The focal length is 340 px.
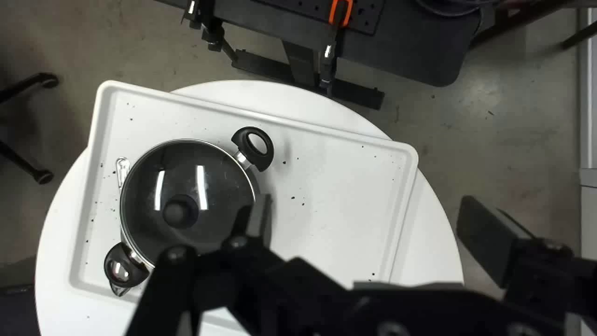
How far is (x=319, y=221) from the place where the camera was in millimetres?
700

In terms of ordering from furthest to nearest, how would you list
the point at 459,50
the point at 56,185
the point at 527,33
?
the point at 56,185 > the point at 527,33 > the point at 459,50

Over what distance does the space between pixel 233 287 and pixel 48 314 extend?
90.8 cm

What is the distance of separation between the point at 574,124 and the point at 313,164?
1.46 metres

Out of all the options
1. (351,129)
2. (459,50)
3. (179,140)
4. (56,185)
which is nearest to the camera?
(459,50)

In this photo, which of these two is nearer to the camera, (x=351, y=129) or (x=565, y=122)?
(x=351, y=129)

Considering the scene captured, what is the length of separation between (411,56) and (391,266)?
1.318 feet

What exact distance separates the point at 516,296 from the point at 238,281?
3.10 inches

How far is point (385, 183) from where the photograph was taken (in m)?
0.69

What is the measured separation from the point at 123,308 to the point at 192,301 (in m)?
0.81

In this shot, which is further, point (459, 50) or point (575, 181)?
point (575, 181)

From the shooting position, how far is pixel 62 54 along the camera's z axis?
5.548ft

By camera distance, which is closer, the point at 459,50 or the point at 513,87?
the point at 459,50

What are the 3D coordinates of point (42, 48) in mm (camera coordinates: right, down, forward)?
(-1277, -600, 1696)

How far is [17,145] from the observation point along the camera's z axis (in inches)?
67.76

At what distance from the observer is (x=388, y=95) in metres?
1.58

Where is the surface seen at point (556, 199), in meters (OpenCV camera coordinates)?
(1.152, 0.135, 1.542)

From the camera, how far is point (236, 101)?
71.6 cm

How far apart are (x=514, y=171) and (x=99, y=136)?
5.324 ft

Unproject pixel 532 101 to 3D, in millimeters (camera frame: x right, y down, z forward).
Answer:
(1037, -306, 1530)

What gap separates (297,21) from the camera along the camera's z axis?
0.55 m

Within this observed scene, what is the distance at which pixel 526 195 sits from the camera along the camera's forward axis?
1.55 m

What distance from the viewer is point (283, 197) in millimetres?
705
